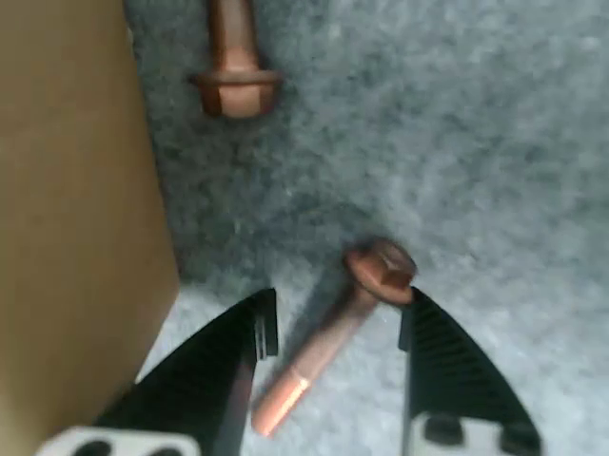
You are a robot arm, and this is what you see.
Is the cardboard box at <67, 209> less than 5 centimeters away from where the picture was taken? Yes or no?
No
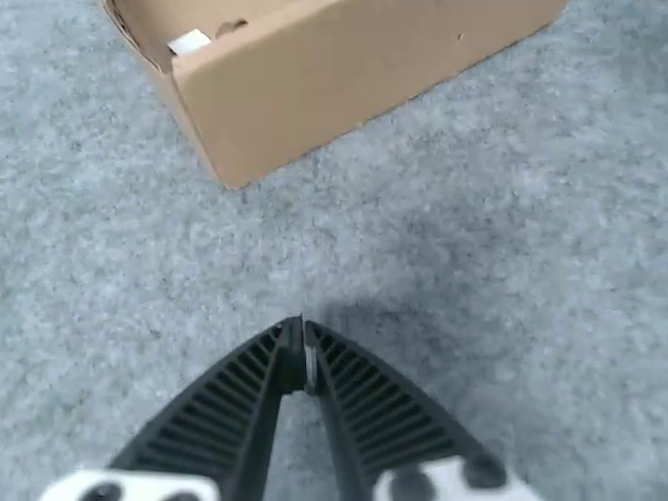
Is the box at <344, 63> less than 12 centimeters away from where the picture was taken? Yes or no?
No
